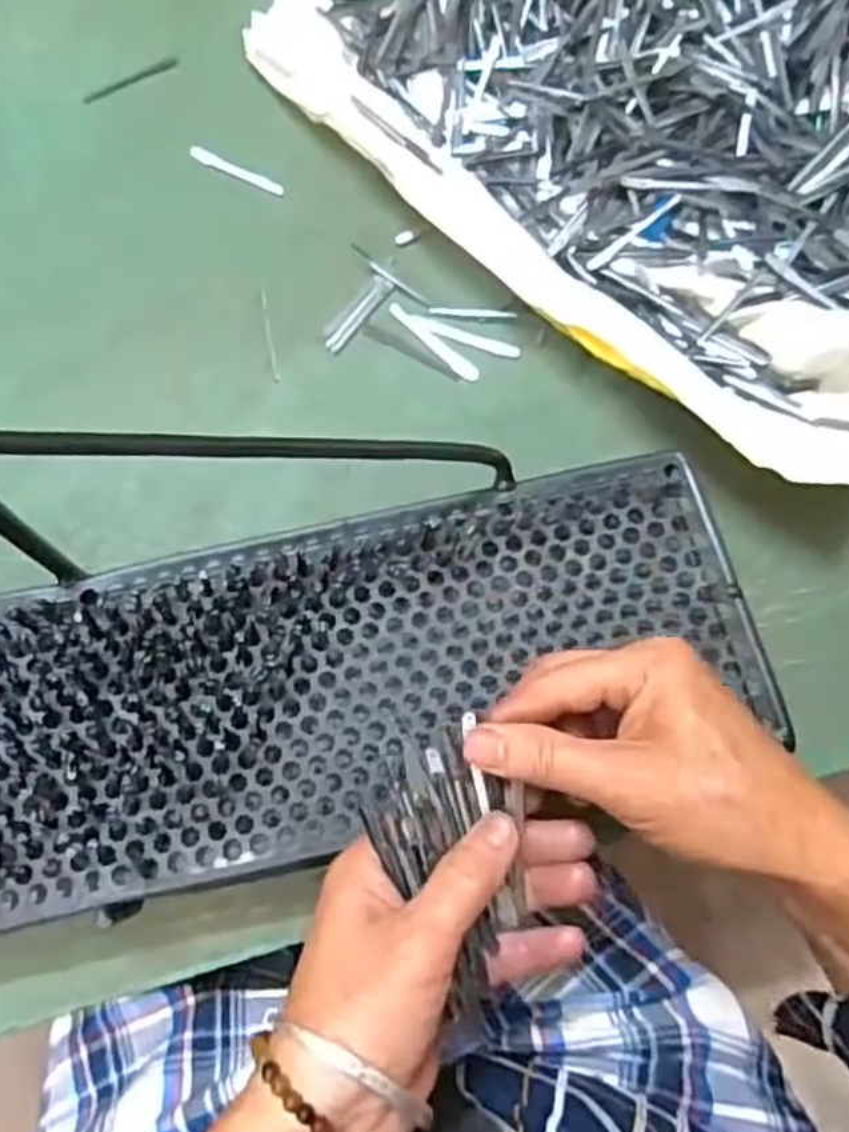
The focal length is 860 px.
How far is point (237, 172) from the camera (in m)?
0.556
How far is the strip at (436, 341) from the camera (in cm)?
51.0
